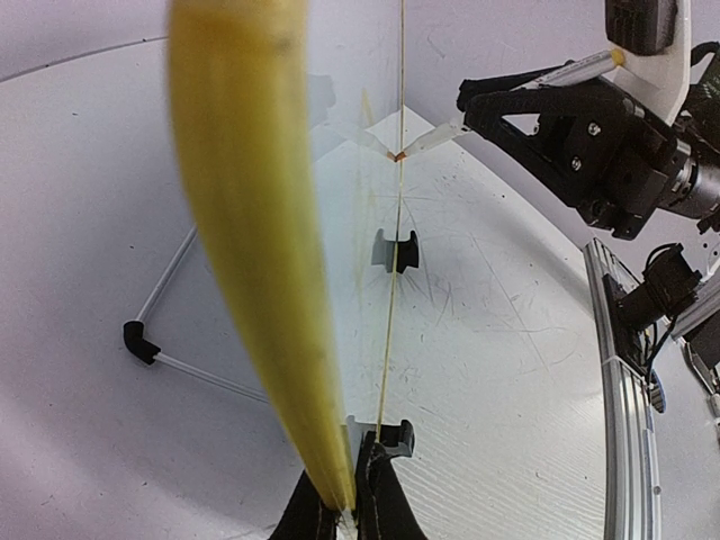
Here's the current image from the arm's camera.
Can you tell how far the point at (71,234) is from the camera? Relative to the camera, the point at (71,234) sits at a depth of 19.6cm.
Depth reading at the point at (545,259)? Looking through the camera, the point at (545,259) is about 49.5cm away.
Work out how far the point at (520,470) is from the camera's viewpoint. The point at (520,470) lies at roughly 24.5cm from the camera.
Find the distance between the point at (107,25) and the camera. The camera sees the point at (107,25) at a depth of 34.0cm.
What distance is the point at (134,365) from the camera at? The distance between the lens and the point at (134,365) is 17.4cm.
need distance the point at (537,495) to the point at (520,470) Between the point at (537,495) and the point at (520,470), the distance is 2.7cm.
